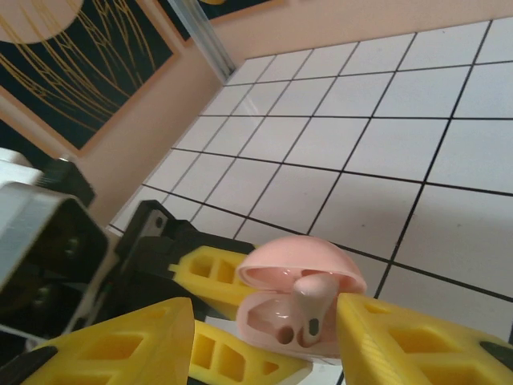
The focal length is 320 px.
- the earbud at pixel column 308, row 309 lateral side relative to the gripper: right
- remaining end effector advance to the earbud at pixel column 308, row 309: 10 millimeters
